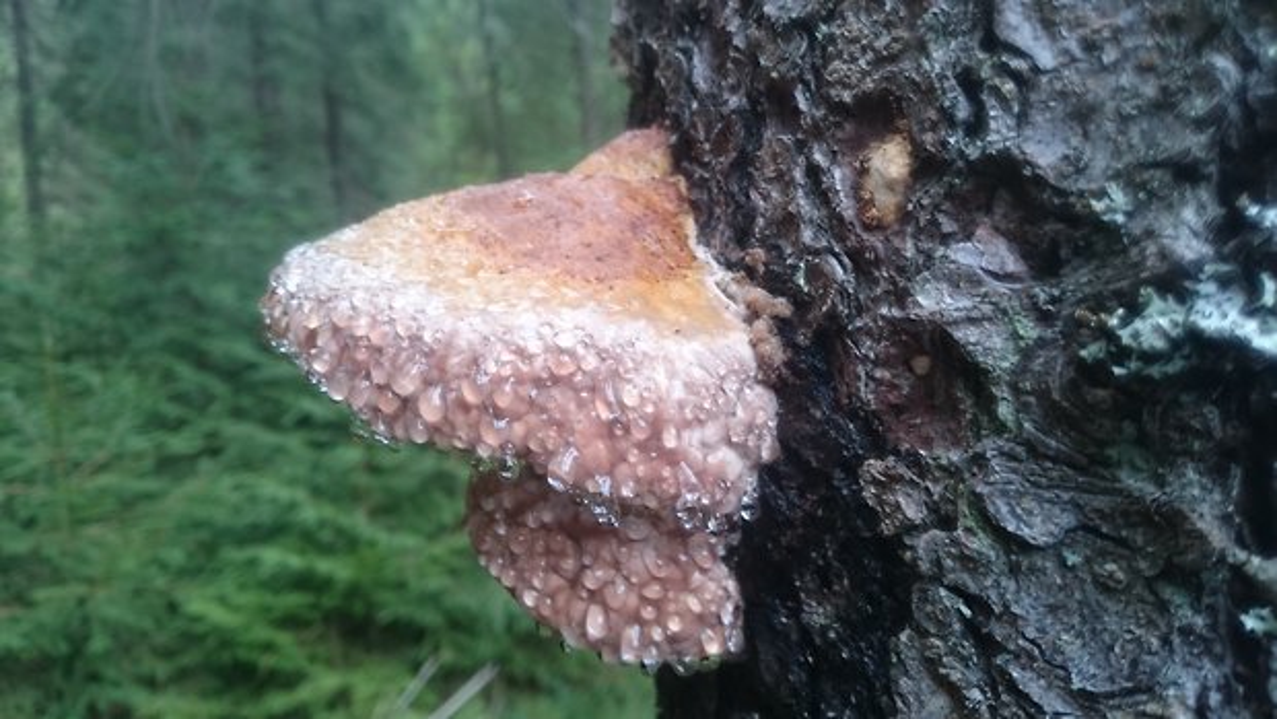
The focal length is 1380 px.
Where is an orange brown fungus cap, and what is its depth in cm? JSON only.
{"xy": [546, 332], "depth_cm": 25.1}
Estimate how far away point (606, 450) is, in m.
0.246
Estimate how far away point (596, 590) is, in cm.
26.8
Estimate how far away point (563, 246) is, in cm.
27.5
